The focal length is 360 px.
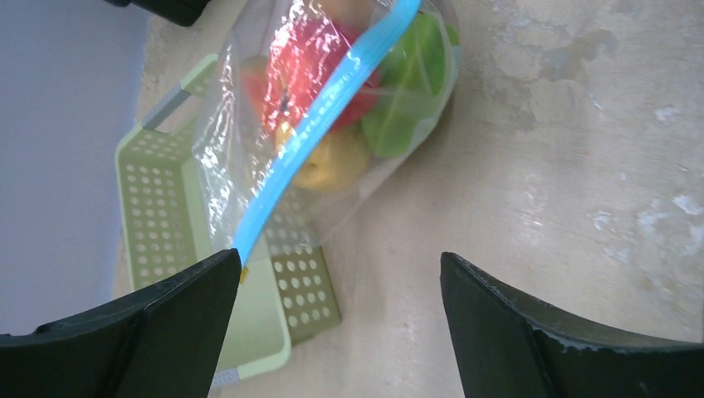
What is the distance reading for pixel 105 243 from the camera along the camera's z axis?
1.921 feet

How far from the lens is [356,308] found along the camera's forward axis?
33.0cm

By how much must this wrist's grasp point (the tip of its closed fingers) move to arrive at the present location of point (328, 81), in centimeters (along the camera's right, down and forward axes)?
(-0.5, -7.8, 1.1)

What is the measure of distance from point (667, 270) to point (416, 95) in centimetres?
18.7

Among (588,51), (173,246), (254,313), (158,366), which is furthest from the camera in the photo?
(173,246)

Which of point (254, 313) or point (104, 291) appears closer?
point (254, 313)

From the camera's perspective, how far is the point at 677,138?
0.220m

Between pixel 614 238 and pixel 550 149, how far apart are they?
0.238 ft

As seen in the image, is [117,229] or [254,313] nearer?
[254,313]

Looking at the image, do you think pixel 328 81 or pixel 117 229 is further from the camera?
pixel 117 229

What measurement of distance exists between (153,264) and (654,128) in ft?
1.573

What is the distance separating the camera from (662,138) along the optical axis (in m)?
0.223

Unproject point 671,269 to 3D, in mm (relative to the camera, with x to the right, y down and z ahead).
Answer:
(192, 42, 216)

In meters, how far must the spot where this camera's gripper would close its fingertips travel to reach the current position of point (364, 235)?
0.186

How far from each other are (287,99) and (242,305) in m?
0.297

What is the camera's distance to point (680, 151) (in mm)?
218

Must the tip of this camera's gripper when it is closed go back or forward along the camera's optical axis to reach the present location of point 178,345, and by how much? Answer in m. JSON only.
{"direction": "back", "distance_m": 0.052}

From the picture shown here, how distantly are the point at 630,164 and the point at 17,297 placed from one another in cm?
73.0

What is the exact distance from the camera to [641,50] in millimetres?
234

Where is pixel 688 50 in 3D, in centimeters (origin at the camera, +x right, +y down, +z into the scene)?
(20.7, -9.3, 22.1)

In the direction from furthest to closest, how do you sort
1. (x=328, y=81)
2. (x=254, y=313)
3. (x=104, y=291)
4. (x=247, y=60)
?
(x=104, y=291) > (x=254, y=313) > (x=247, y=60) > (x=328, y=81)

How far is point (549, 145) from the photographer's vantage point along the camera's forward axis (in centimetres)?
25.8

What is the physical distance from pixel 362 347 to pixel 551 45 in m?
0.290

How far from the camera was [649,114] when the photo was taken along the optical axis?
0.228 metres

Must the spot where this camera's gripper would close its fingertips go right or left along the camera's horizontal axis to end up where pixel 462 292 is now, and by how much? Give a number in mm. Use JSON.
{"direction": "right", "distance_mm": 42}

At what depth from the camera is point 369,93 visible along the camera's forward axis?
0.639 ft

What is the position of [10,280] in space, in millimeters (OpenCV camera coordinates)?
(-483, 112, 495)
